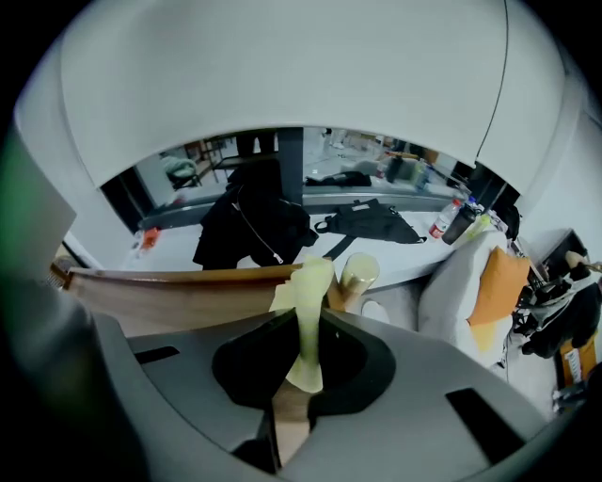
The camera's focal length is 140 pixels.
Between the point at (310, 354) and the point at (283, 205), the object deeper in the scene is the point at (283, 205).
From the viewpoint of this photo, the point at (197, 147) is 221.1 cm away.
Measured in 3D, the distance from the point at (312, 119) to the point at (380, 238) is 47.9 cm.
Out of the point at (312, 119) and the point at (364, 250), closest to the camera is the point at (312, 119).
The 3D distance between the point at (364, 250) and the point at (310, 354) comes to 47.6 cm.
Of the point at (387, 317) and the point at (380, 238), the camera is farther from the point at (387, 317).
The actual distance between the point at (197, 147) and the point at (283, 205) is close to 334.2 cm.
